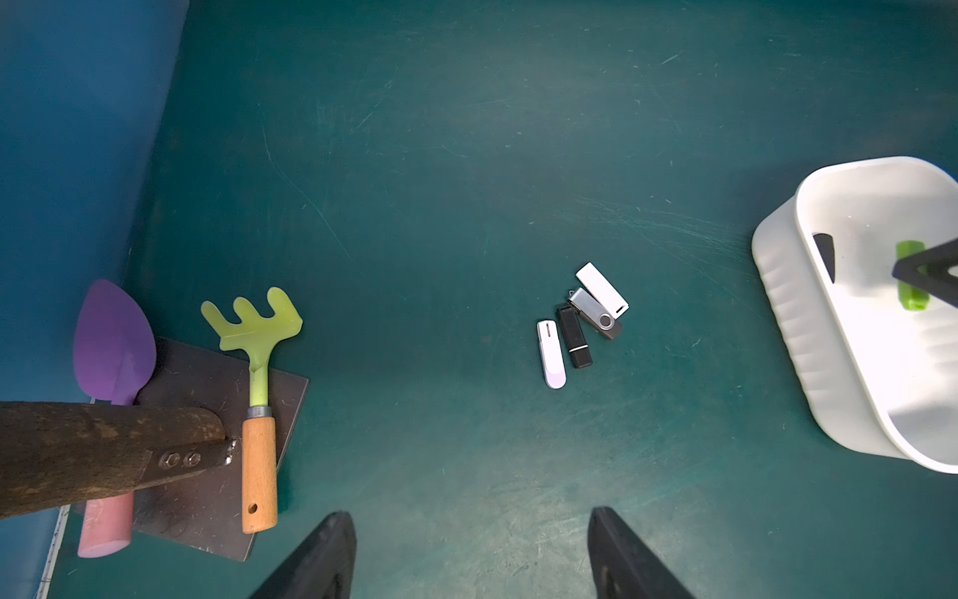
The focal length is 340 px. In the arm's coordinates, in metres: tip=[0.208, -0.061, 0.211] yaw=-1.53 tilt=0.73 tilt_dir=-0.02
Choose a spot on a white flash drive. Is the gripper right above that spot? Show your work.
White flash drive: at (554, 369)
Going straight down, the gripper lands at: (464, 437)
Error right in the picture: about 0.079 m
Error up in the picture: about 0.054 m
Picture right, in the arm's axes = (cos(yaw), sin(yaw)) = (cos(-1.53), sin(-1.53)) = (0.041, -0.999)
Picture up, in the arm's axes = (-sin(yaw), cos(yaw)) = (0.999, 0.041)
Move = error right * picture right + error up * picture up = 0.079 * (0.041, -0.999) + 0.054 * (0.999, 0.041) = (0.057, -0.077) m
Target = tip + move = (0.208, -0.061) + (0.057, -0.077) = (0.265, -0.138) m
Distance to move = sqrt(0.057^2 + (-0.077)^2) = 0.096 m
Lined up (within 0.02 m)? 0.096 >= 0.02, so no
